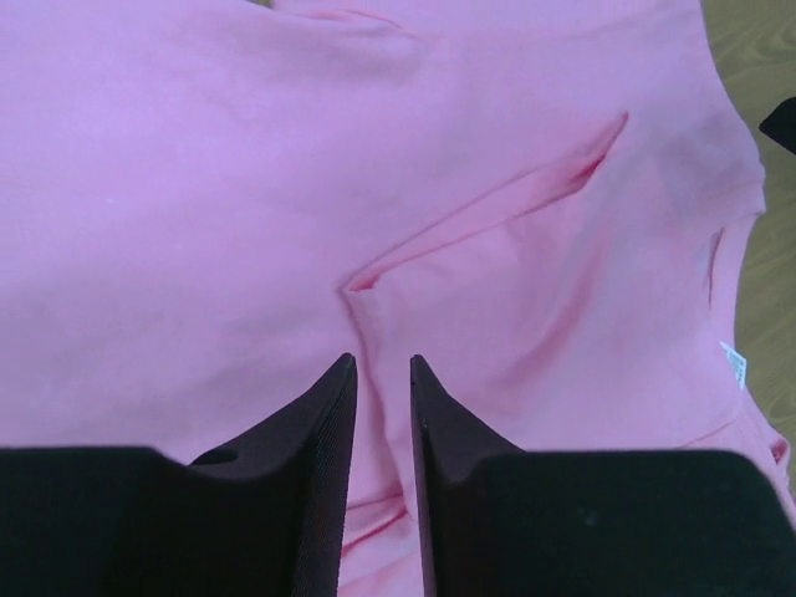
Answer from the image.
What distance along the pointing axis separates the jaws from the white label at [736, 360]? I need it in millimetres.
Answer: 76 millimetres
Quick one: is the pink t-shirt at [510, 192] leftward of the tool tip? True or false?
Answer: false
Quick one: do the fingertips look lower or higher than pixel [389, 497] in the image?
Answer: higher
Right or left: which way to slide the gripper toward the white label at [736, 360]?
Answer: right
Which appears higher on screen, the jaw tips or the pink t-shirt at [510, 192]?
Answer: the pink t-shirt at [510, 192]
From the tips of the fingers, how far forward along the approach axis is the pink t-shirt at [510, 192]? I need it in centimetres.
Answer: 10.5 centimetres
